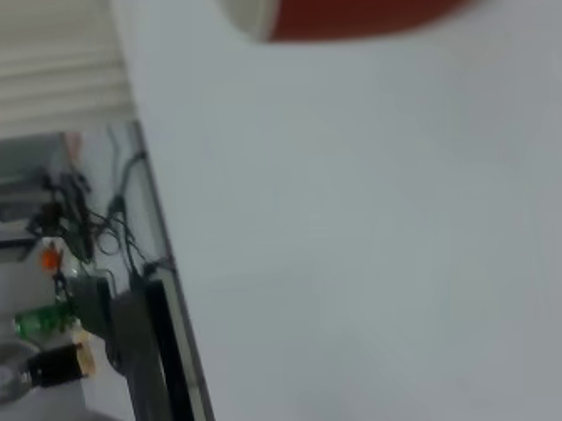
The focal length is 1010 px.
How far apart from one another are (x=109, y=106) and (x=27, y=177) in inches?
56.61

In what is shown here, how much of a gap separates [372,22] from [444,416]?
0.734 ft

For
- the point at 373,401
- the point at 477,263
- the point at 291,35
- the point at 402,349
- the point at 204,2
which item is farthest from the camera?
the point at 204,2

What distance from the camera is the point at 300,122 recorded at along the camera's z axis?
22.94 inches

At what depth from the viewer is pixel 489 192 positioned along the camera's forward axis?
405 mm

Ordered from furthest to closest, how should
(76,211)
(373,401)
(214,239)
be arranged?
1. (76,211)
2. (214,239)
3. (373,401)

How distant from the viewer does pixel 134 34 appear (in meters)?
0.92

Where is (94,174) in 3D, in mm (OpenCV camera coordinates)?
(-326, -63, 1785)

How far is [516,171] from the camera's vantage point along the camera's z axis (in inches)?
15.08

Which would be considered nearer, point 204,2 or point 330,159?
point 330,159

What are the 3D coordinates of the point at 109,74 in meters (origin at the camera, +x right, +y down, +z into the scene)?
(-0.168, -0.134, 1.002)

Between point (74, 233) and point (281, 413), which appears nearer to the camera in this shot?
point (281, 413)

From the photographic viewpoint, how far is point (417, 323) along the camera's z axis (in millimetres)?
498

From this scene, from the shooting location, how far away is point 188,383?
1436mm

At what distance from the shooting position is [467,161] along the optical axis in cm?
41.5

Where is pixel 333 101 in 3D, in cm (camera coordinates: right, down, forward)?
(2.8, -5.7, 53.1)

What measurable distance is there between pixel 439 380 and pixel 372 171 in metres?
0.11

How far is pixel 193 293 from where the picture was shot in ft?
3.09

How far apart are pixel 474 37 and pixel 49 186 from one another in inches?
78.66

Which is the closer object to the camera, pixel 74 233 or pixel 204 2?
pixel 204 2

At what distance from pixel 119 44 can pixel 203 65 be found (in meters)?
0.27

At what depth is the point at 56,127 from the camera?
1037mm

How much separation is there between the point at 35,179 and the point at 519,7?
211.4 cm
